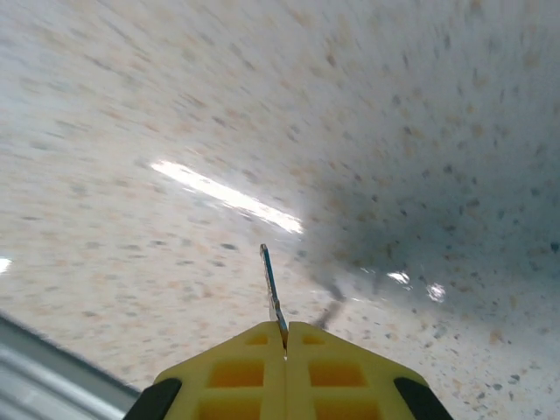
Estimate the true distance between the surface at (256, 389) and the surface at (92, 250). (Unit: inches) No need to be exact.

I'd say 5 inches.

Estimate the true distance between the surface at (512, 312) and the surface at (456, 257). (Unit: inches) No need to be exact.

I'd say 1 inch.

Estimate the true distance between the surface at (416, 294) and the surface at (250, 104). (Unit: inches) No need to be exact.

I'd say 3 inches.

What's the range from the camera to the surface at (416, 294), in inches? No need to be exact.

The surface at (416, 294) sits about 4 inches away.

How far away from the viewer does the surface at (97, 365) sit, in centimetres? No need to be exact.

Somewhere near 17 centimetres.

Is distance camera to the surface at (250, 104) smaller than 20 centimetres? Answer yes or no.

Yes

